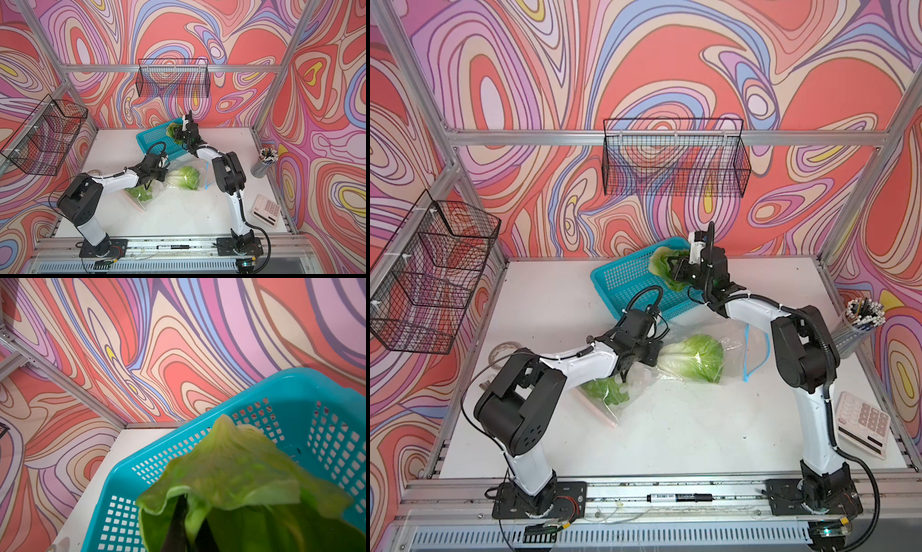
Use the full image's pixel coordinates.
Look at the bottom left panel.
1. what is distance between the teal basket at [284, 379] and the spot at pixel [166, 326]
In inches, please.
Roughly 7.6 in
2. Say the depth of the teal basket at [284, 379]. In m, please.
Roughly 0.176 m
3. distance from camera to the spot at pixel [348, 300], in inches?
Roughly 5.9 in
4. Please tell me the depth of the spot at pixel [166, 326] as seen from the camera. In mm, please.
Roughly 254 mm
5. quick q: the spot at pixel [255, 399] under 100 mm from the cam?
No
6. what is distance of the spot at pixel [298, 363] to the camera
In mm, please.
Roughly 212 mm
